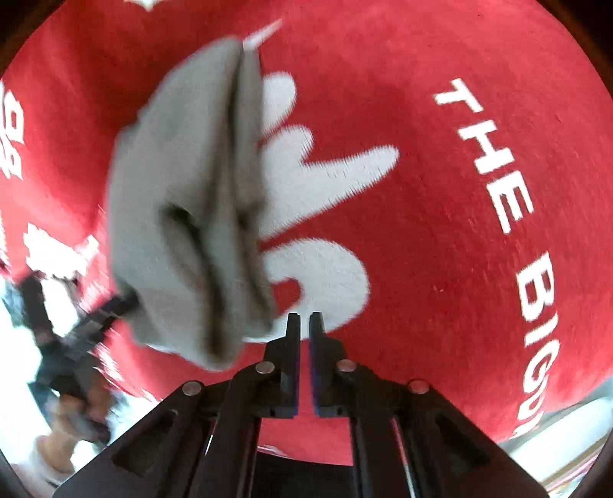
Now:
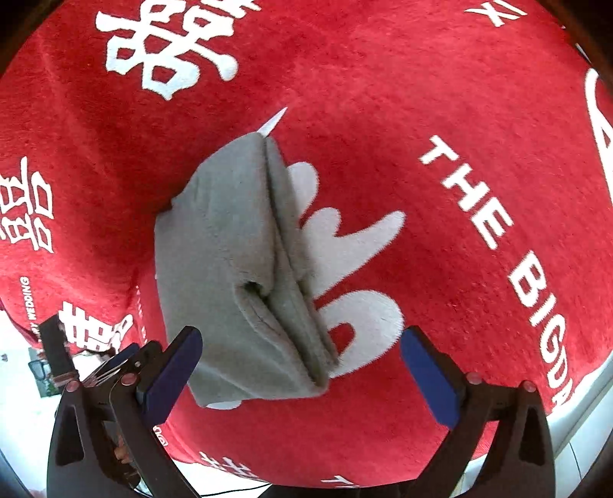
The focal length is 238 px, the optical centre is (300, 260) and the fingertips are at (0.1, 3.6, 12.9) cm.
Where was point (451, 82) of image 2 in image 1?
[489, 36]
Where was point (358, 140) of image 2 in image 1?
[359, 62]
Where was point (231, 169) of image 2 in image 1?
[193, 73]
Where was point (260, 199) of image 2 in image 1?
[213, 107]
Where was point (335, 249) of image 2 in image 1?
[298, 180]
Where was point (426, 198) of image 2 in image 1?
[433, 142]
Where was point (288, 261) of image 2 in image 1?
[231, 186]
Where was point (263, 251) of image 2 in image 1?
[200, 170]
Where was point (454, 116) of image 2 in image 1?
[486, 70]
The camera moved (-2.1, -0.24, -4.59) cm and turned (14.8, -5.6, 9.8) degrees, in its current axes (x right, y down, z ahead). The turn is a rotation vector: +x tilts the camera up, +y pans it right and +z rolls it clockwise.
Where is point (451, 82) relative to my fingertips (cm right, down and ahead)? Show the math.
Match in image 1: (489, 36)
Lens distortion: too large to triangulate
Depth ≈ 15.0 cm
Right of the camera ≈ 15.2 cm
Down from the camera ≈ -17.8 cm
Offset = (right, down, depth) - fingertips = (15.2, -17.8, 15.0) - (0.1, 3.6, 12.9) = (15.1, -21.4, 2.1) cm
Is that point where the fingertips would close? no
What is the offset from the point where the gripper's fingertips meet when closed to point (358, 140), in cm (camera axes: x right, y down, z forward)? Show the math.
Match in image 1: (359, 62)
Lens distortion: too large to triangulate
Depth ≈ 19.3 cm
Right of the camera ≈ 5.3 cm
Down from the camera ≈ -11.0 cm
Offset = (right, down, depth) - fingertips = (5.3, -11.0, 19.3) - (0.1, 3.6, 12.9) = (5.2, -14.6, 6.4) cm
Is that point where the fingertips would close? no
